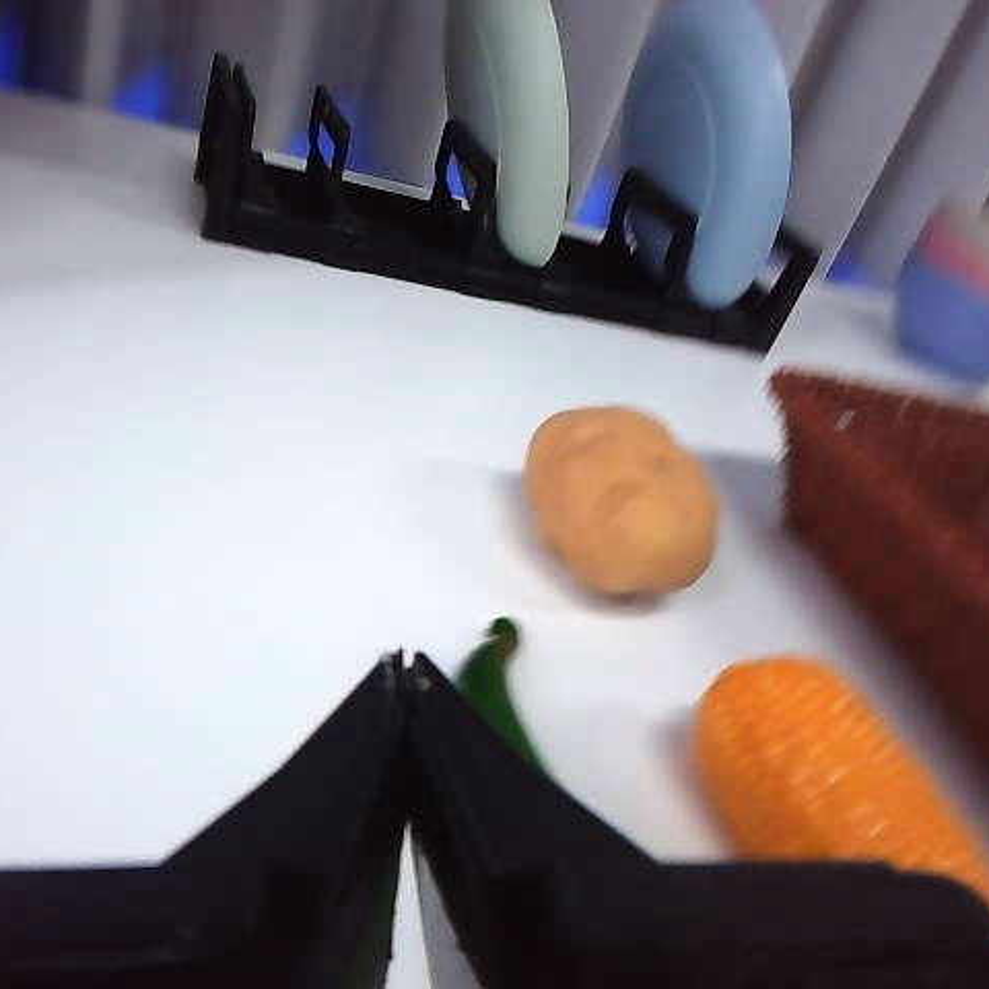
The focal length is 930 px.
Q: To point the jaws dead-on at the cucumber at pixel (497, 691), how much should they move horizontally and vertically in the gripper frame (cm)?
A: Move the gripper 2.8 cm to the right and 8.2 cm down.
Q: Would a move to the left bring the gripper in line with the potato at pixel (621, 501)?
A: no
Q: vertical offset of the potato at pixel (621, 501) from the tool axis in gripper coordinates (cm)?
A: The up/down offset of the potato at pixel (621, 501) from the tool axis, in the end effector's frame, is 4.3 cm down.
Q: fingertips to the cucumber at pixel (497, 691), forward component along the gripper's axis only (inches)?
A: Something like 5.0 in.
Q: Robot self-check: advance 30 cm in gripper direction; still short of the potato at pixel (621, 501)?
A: no
